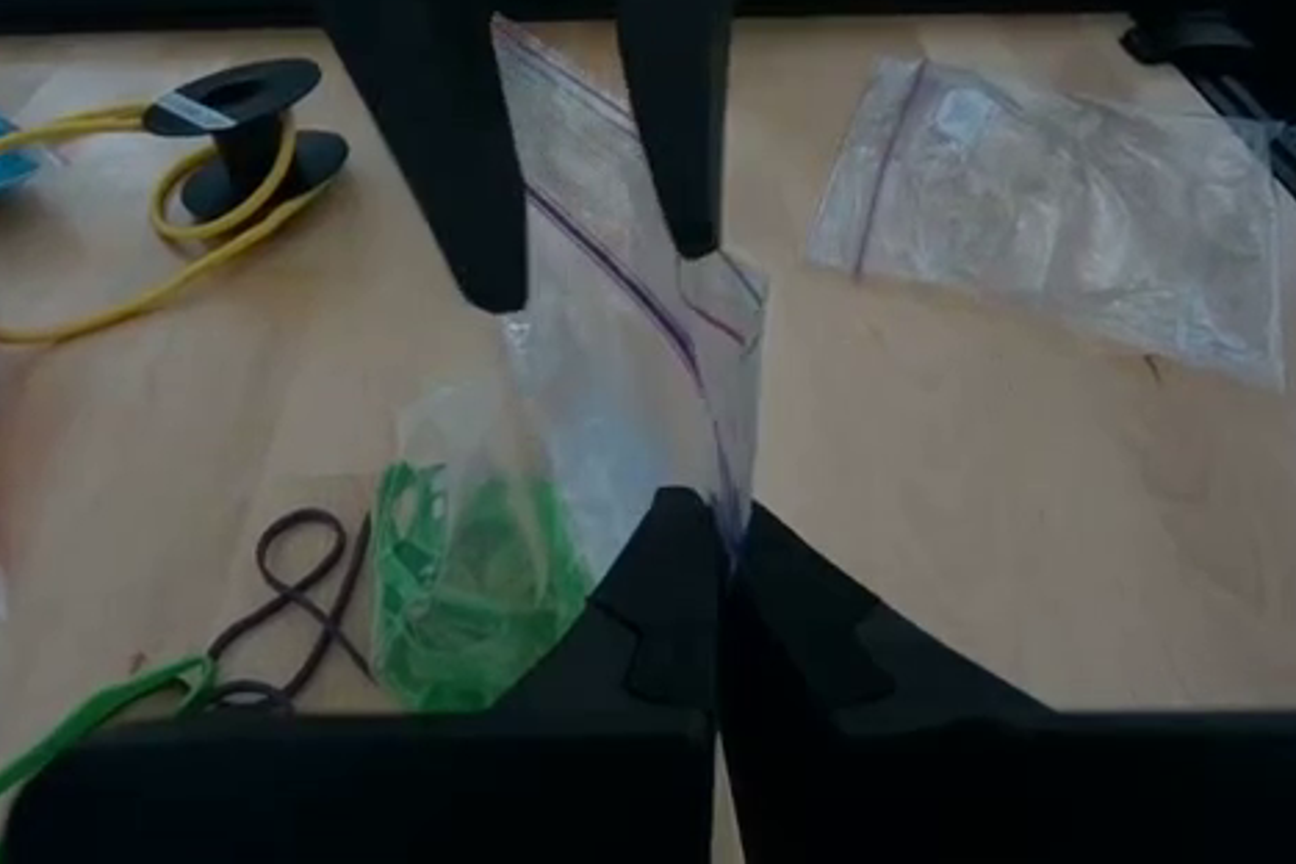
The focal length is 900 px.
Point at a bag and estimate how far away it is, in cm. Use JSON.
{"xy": [1081, 209], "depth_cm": 34.4}
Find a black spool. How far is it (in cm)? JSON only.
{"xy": [231, 106], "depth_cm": 33.1}
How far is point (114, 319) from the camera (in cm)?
30.8
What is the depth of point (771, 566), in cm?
8.3
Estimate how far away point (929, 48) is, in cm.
43.8
